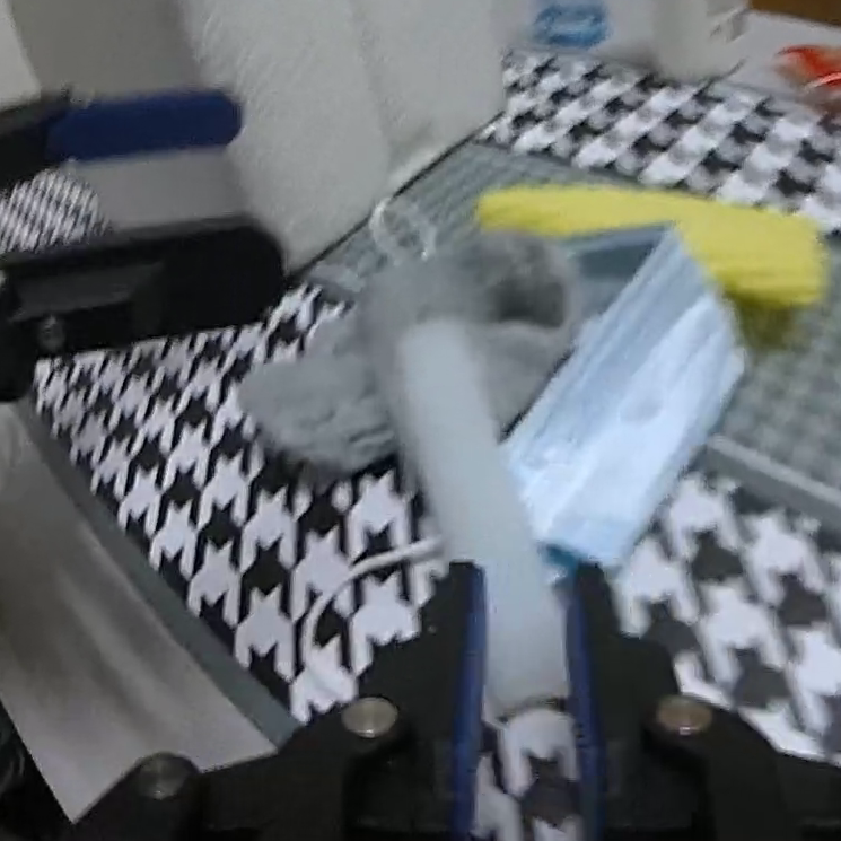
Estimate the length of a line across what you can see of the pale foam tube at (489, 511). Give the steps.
Actual span ≈ 2.0 cm
Opposite edges: (439, 528), (520, 501)
Span in pixels = sqrt((520 - 439)^2 + (528 - 501)^2) = 85 px
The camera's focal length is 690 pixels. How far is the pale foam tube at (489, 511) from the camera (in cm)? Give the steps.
Depth = focal length * actual span / span in pixels = 690 * 2.0 / 85 = 16.2 cm
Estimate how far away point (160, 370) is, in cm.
24.7
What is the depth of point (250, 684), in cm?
15.7
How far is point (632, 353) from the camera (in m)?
0.18
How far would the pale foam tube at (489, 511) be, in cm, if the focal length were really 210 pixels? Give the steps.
Depth = focal length * actual span / span in pixels = 210 * 2.0 / 85 = 4.9 cm
